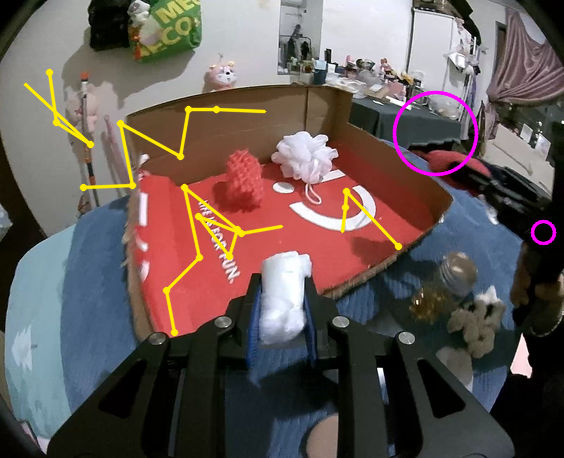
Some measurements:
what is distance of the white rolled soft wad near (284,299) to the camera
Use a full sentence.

The white rolled soft wad near (284,299) appears at a camera distance of 9.3 centimeters.

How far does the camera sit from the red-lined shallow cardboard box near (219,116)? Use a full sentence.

From the look of it, the red-lined shallow cardboard box near (219,116) is 27.6 centimeters from the camera.

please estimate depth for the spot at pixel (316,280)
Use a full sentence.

The estimated depth of the spot at pixel (316,280) from the camera is 20.6 centimeters.

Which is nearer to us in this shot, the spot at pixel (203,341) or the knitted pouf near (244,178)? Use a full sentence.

Depth-wise, of the spot at pixel (203,341) and the knitted pouf near (244,178), the nearer is the spot at pixel (203,341).

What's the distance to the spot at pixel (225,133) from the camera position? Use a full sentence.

Relative to the camera, the spot at pixel (225,133) sits at a depth of 29.8 centimeters.

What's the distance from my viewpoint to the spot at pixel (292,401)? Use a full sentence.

From the viewpoint of this photo, the spot at pixel (292,401) is 12.8 centimeters away.

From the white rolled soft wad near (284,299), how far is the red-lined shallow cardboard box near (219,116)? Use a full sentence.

Taking depth into account, the white rolled soft wad near (284,299) and the red-lined shallow cardboard box near (219,116) are 27.7 centimeters apart.

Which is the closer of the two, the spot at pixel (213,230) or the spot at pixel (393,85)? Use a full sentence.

In this photo, of the spot at pixel (213,230) and the spot at pixel (393,85), the one closer to the camera is the spot at pixel (213,230).

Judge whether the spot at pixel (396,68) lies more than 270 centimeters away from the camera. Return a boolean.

false

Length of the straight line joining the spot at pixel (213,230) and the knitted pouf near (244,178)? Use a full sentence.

The knitted pouf near (244,178) lies at a distance from the spot at pixel (213,230) of about 7.4 centimeters.

